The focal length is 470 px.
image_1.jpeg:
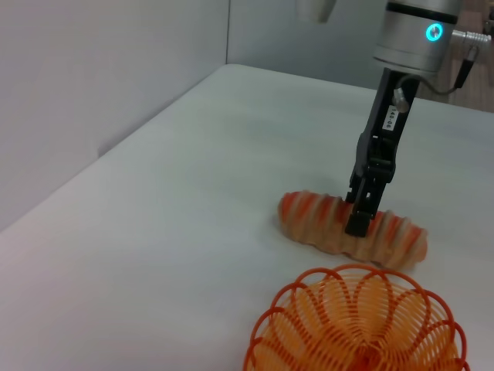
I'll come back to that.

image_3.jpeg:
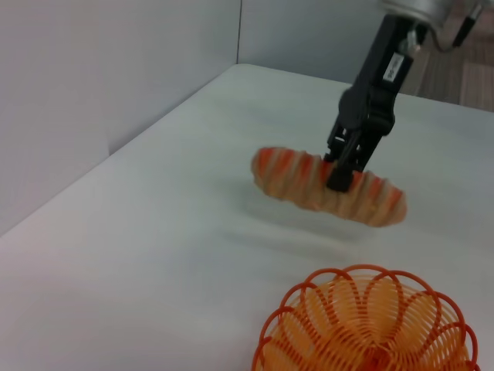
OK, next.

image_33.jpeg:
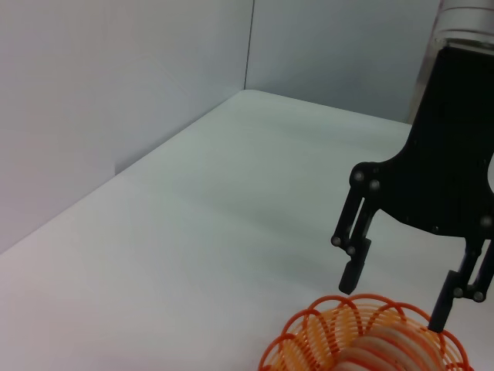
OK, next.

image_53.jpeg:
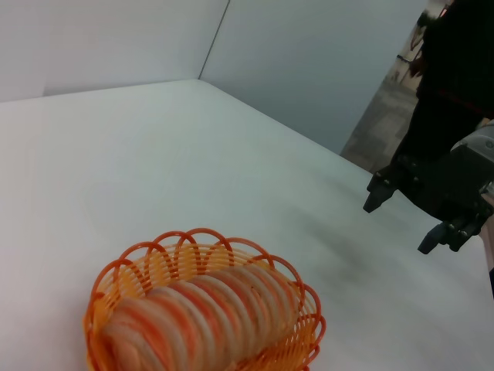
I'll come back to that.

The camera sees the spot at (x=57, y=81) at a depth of 22.2 inches.
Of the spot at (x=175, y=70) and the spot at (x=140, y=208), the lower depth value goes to the spot at (x=140, y=208).
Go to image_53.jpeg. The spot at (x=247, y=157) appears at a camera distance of 25.5 inches.
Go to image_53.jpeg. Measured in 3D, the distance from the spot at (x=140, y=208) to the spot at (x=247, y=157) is 9.5 inches.
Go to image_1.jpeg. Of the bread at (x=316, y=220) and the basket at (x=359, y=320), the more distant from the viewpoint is the bread.
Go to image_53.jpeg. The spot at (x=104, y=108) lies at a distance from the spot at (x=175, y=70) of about 9.3 inches.
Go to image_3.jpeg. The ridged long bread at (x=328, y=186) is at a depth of 16.1 inches.
